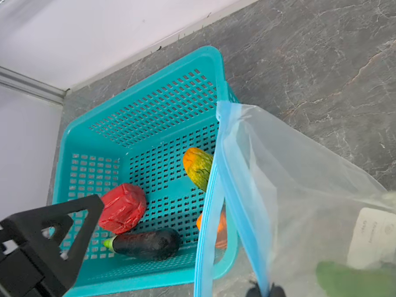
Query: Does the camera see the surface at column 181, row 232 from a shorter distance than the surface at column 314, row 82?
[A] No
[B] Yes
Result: [A] No
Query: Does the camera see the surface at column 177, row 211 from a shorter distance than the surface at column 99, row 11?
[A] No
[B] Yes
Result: [B] Yes
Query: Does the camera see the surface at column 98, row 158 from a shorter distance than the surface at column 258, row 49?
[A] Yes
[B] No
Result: [B] No
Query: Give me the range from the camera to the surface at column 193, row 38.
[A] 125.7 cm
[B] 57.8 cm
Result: [B] 57.8 cm
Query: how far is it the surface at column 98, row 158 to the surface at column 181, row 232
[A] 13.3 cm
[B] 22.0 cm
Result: [B] 22.0 cm
